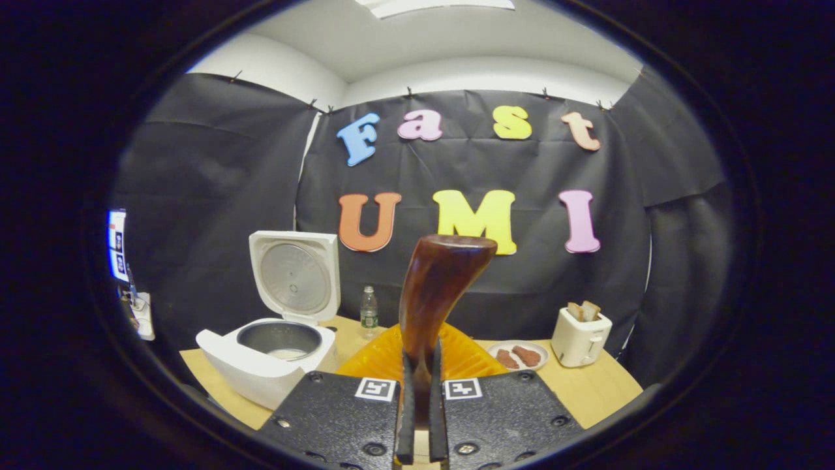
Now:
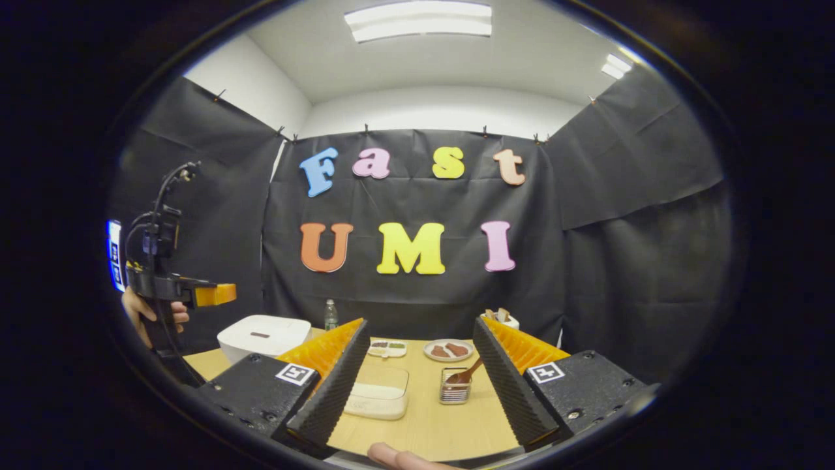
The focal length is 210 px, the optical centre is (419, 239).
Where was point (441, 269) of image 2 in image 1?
[511, 248]
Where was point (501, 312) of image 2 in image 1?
[588, 306]
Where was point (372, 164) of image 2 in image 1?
[421, 125]
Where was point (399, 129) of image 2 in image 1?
[448, 90]
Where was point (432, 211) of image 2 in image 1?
[497, 176]
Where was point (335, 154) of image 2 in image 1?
[376, 119]
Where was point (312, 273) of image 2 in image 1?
[351, 253]
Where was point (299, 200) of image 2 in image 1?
[338, 171]
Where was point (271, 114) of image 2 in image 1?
[299, 90]
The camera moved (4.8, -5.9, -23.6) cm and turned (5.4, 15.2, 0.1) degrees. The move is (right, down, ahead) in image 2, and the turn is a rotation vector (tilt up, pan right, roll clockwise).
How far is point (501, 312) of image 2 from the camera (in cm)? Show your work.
Match in image 1: (588, 306)
Lens distortion: too large to triangulate
Depth by eye ≈ 78.2 cm
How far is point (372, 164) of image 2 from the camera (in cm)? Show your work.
Match in image 1: (421, 125)
Lens distortion: too large to triangulate
Depth by eye ≈ 125.0 cm
